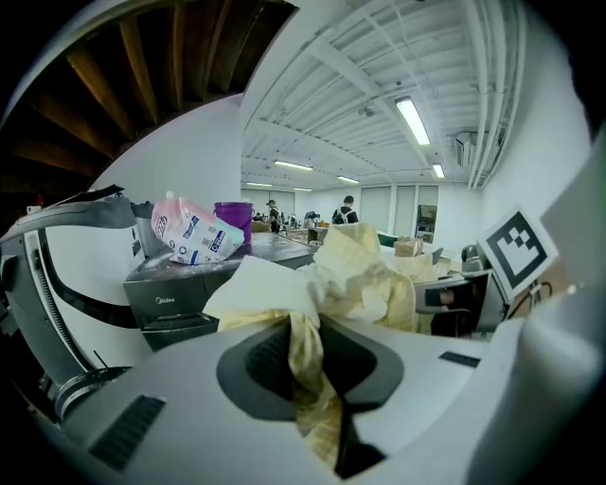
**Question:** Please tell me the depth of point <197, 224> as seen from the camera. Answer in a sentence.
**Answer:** In camera coordinates, point <197, 224> has a depth of 0.32 metres.

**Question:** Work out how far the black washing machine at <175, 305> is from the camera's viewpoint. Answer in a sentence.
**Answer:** The black washing machine at <175, 305> sits 0.25 metres from the camera.

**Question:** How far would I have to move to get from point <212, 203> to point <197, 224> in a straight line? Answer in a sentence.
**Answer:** The distance from point <212, 203> to point <197, 224> is 1.43 metres.

